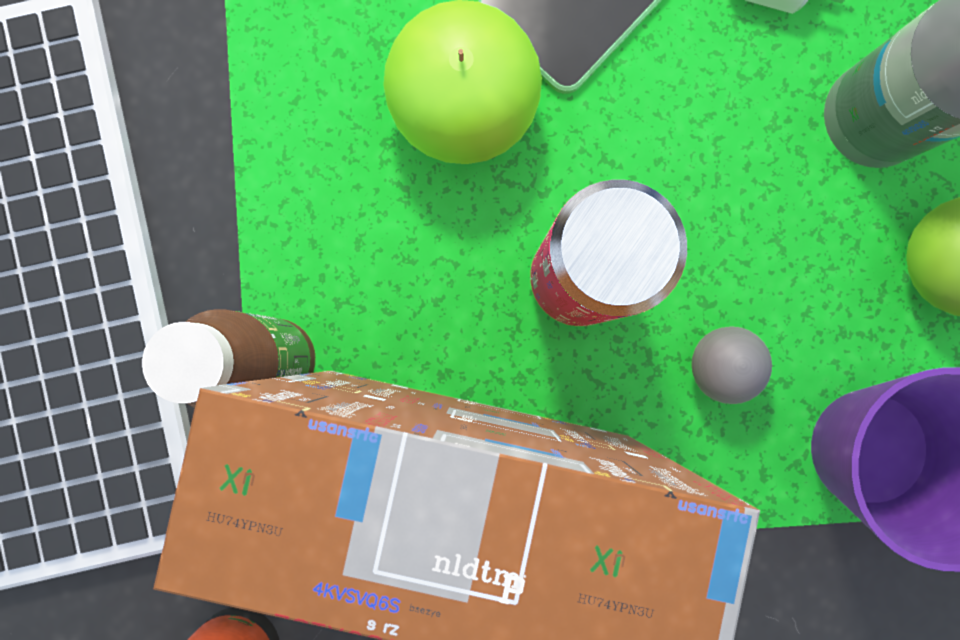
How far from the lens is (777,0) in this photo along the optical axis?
441 mm

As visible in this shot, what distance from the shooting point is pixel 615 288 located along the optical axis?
31.8cm

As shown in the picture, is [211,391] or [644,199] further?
[644,199]

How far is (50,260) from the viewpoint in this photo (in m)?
0.438

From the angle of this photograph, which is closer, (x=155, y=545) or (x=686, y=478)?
(x=686, y=478)

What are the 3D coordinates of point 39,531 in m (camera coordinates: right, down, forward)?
(-0.227, 0.109, 0.432)

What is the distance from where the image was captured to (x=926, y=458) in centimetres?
44.5

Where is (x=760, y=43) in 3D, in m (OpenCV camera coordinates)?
(0.153, -0.151, 0.458)

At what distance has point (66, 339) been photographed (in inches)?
17.15

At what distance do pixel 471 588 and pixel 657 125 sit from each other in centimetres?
30.1

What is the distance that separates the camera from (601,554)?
0.237 metres

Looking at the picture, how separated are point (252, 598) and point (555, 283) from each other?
16.6cm

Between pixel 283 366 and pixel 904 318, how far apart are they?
0.327 meters

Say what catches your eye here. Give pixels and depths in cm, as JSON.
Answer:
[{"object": "box", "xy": [445, 519], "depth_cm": 23.8}, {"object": "cup", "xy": [898, 462], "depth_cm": 44.5}]

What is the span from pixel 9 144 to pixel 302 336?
18.5 centimetres

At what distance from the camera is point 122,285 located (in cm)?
44.0

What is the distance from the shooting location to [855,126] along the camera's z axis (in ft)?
1.398

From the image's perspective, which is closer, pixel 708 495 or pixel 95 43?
pixel 708 495
